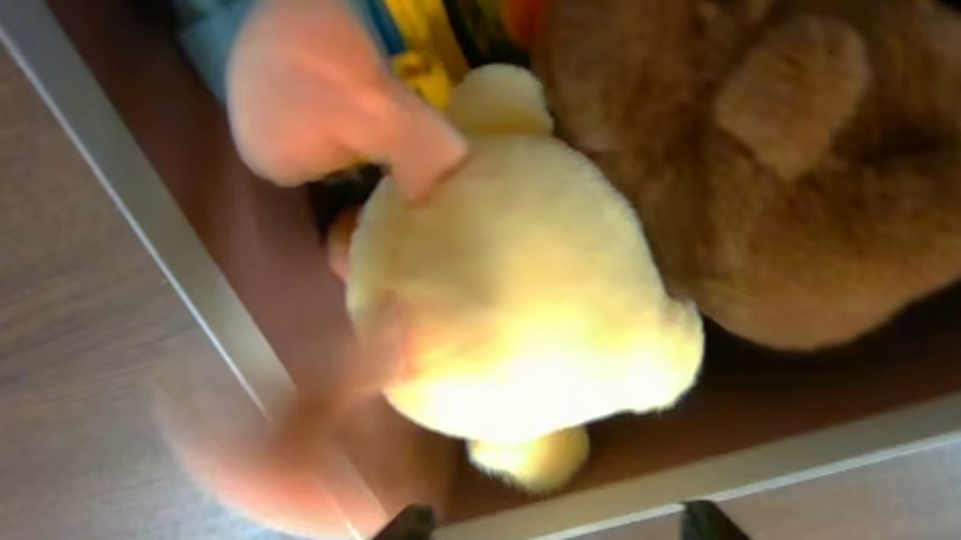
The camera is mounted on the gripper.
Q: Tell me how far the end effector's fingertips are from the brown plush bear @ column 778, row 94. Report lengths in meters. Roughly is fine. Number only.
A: 0.08
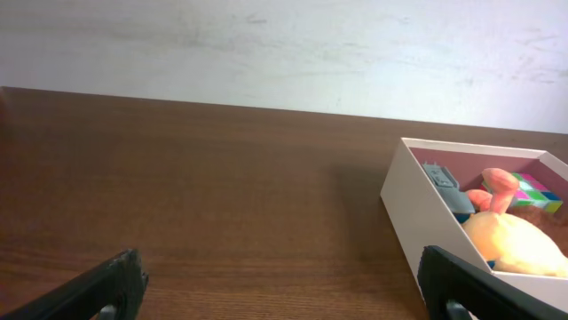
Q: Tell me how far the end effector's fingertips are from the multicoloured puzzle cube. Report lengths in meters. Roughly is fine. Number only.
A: 0.38
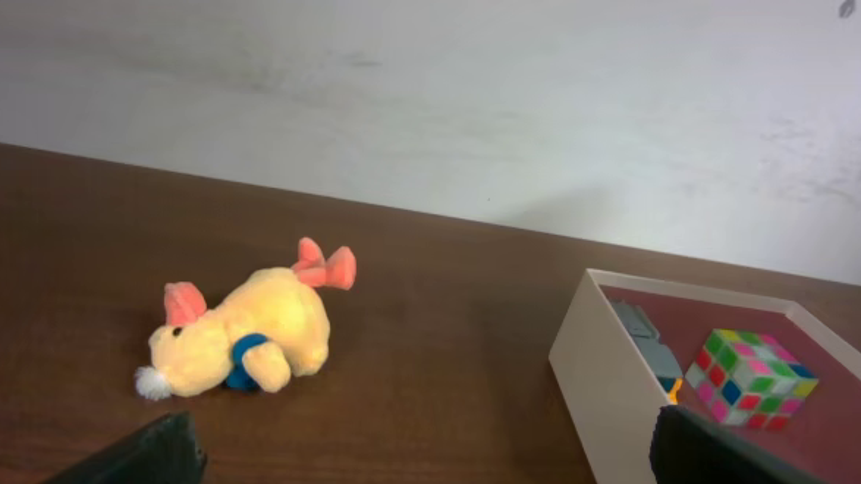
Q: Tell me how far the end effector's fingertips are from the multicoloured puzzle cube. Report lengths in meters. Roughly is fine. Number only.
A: 0.36
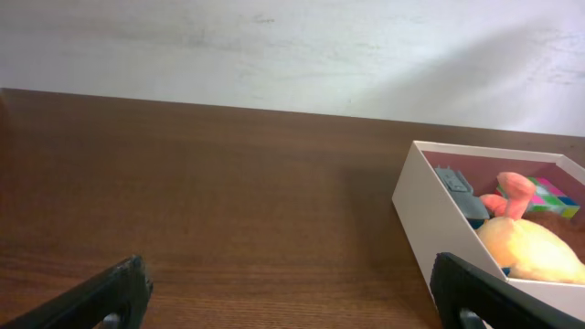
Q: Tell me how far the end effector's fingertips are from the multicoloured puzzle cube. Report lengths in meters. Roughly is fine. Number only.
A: 0.38
